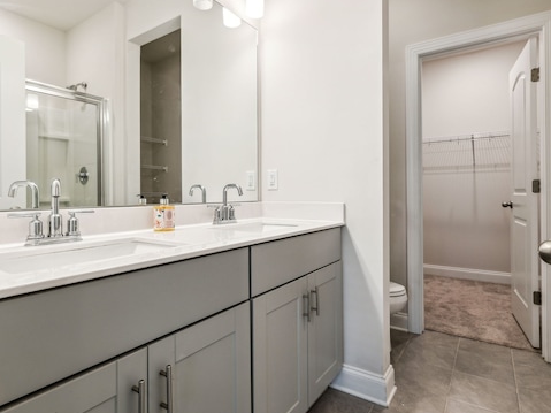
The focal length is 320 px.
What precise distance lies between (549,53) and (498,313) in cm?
189

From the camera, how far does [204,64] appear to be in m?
1.66

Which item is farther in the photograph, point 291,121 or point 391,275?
point 391,275

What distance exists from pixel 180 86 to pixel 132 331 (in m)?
1.20

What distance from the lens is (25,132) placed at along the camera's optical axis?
100 centimetres

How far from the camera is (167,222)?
4.32ft

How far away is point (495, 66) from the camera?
10.7 ft

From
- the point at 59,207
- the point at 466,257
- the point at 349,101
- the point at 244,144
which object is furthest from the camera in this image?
the point at 466,257

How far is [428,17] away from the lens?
7.36ft

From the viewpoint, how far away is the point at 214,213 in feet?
5.38

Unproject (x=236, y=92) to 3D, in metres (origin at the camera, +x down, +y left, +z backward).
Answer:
(-0.66, 0.23, -1.80)

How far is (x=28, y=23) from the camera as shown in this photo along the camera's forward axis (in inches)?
39.4

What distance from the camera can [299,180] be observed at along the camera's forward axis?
1.74 m

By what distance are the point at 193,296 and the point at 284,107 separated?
1268mm

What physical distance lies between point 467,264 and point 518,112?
1.82 metres

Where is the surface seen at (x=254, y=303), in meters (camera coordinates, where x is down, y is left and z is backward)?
(0.31, 0.07, -1.04)

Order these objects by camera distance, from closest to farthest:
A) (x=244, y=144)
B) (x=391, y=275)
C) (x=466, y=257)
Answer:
1. (x=244, y=144)
2. (x=391, y=275)
3. (x=466, y=257)

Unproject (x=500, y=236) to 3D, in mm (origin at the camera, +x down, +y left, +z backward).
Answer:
(304, -2335, -3280)

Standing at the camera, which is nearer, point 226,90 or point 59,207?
point 59,207

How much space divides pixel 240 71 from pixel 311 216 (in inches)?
36.9

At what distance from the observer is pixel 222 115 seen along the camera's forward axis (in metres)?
1.75

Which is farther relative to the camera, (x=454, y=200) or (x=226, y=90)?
(x=454, y=200)

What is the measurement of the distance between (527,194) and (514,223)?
0.41m
